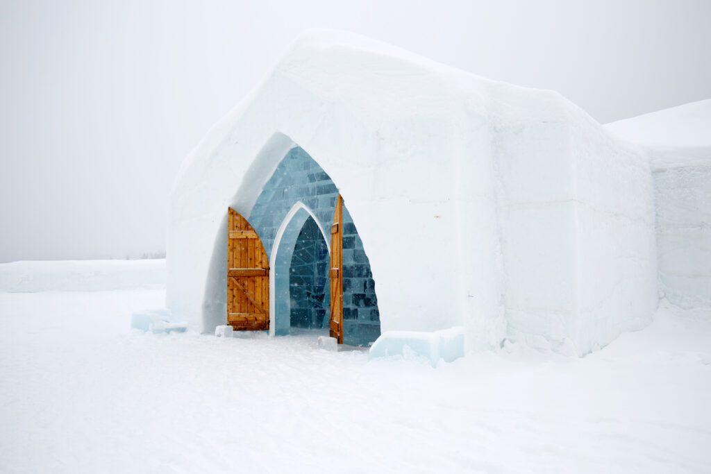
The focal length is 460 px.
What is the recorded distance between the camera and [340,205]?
6.66 metres

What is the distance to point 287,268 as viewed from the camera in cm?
820

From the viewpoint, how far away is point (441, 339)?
15.0 ft

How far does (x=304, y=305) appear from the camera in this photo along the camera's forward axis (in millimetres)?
9414

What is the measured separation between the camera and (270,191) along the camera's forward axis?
321 inches

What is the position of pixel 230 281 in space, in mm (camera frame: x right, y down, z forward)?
(-2093, 746, 7758)

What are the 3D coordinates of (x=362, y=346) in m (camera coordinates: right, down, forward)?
(0.10, 1.65, 6.93)

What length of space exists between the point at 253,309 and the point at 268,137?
114 inches

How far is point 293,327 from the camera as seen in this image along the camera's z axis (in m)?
9.43

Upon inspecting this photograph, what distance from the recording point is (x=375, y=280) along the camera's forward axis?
542 centimetres

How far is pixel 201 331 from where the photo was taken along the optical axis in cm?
783

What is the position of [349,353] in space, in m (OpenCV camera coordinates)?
(-0.08, 1.56, 6.16)

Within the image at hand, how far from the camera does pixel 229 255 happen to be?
7.74m

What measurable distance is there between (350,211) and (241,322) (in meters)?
3.25

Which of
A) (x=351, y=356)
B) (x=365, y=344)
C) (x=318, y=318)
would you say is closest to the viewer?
(x=351, y=356)

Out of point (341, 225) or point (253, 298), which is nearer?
point (341, 225)

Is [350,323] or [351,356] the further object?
[350,323]

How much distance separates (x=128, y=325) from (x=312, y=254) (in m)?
3.92

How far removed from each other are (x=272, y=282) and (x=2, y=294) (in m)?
14.2

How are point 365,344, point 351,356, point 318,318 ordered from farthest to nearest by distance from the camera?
point 318,318
point 365,344
point 351,356

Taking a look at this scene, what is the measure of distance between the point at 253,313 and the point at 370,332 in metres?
2.16

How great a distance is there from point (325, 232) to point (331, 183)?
0.84m
